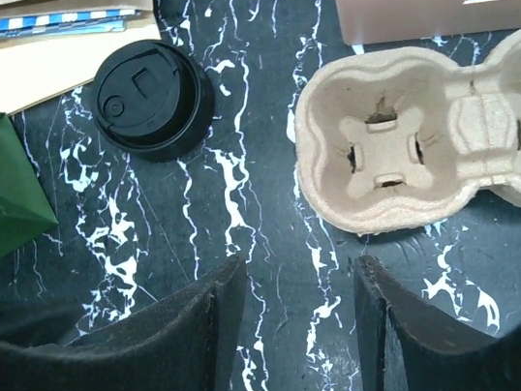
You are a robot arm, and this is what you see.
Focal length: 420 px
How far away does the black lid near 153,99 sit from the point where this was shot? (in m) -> Approximately 0.300 meters.
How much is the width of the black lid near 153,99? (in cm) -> Approximately 8.8 centimeters.
